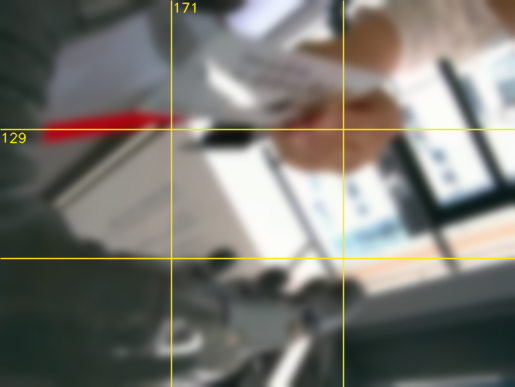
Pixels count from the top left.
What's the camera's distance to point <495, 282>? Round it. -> Somewhere near 2.8 m.
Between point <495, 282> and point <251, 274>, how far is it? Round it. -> ~2.2 m
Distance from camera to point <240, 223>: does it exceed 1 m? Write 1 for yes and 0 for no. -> 1
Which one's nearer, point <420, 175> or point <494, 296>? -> Should be point <494, 296>.
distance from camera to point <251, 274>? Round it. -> Its depth is about 3.4 m.
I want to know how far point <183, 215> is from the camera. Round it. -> Somewhere near 3.6 m.
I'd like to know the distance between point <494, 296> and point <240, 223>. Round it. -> Close to 2.3 m.
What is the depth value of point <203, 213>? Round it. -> Around 3.5 m.
